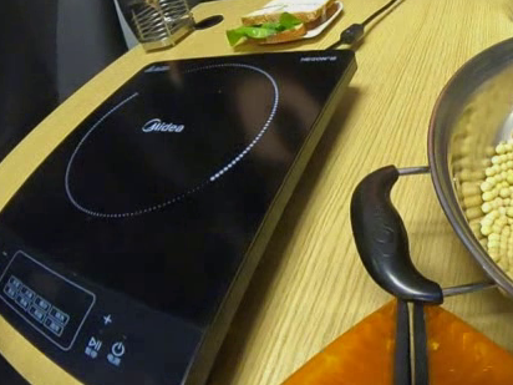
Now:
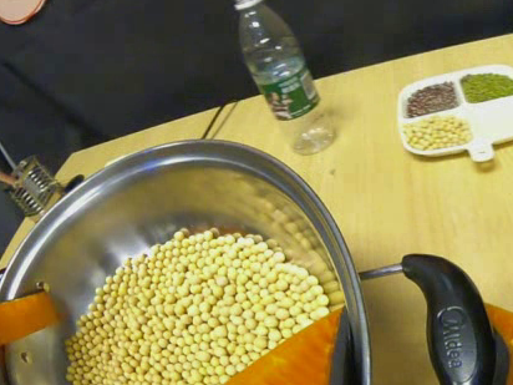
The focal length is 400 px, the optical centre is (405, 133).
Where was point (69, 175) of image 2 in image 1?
[204, 14]
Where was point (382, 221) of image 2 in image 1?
out of view
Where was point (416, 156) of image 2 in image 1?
out of view
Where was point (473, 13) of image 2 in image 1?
out of view
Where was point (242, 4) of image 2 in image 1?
out of view
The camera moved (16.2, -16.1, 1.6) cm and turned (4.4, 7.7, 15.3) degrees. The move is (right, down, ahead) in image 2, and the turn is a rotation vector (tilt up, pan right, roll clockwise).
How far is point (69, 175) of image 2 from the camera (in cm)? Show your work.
Match in image 1: (204, 14)
Lens distortion: too large to triangulate
Estimated depth ≈ 56.8 cm
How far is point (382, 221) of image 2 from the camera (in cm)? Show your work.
Match in image 1: out of view, so can't triangulate
Estimated depth ≈ 34.5 cm
